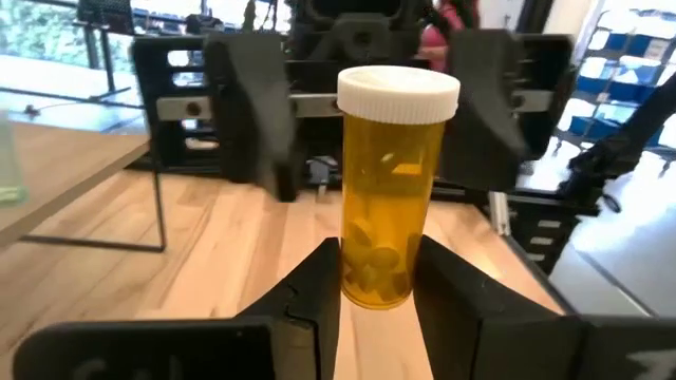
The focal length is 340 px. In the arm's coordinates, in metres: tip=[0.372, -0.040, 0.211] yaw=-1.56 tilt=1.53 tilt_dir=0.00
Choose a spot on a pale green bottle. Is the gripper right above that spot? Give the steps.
Pale green bottle: at (13, 189)
Going straight down, the gripper lands: below the image
Offset right in the image ≈ -0.223 m
Offset up in the image ≈ 0.115 m
Image right, in the arm's axes = (cos(yaw), sin(yaw)) = (cos(-1.56), sin(-1.56)) = (0.011, -1.000)
Image up, in the arm's axes = (-sin(yaw), cos(yaw)) = (1.000, 0.011)
Move = offset right × image right + offset up × image up = -0.223 × (0.011, -1.000) + 0.115 × (1.000, 0.011) = (0.113, 0.224) m
Goal = tip + move = (0.372, -0.040) + (0.113, 0.224) = (0.485, 0.184) m
Distance to move = √(0.113² + 0.224²) = 0.251 m
Lined up (within 0.02 m)? 0.251 ≥ 0.02, so no
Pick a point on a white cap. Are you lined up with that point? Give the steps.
White cap: at (388, 94)
Going straight down, the gripper lands: below the image
Offset right in the image ≈ -0.009 m
Offset up in the image ≈ -0.028 m (measured in the arm's xy plane; from this camera angle, the point appears above the landing spot)
Image right, in the arm's axes = (cos(yaw), sin(yaw)) = (cos(-1.56), sin(-1.56)) = (0.011, -1.000)
Image up, in the arm's axes = (-sin(yaw), cos(yaw)) = (1.000, 0.011)
Move = offset right × image right + offset up × image up = -0.009 × (0.011, -1.000) + (-0.028) × (1.000, 0.011) = (-0.028, 0.009) m
Goal = tip + move = (0.372, -0.040) + (-0.028, 0.009) = (0.344, -0.031) m
Distance to move = √((-0.028)² + 0.009²) = 0.029 m
Lined up (within 0.02 m)? 0.029 ≥ 0.02, so no
